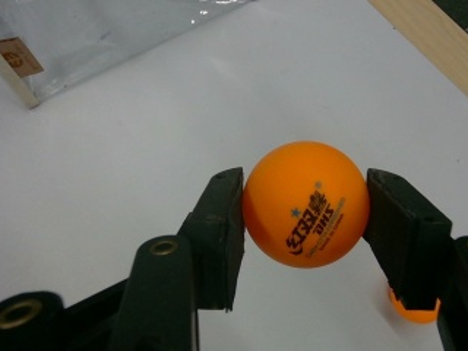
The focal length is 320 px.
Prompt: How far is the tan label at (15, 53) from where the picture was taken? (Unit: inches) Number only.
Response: 9.4

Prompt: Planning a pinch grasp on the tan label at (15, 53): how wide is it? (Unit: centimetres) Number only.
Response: 1.8

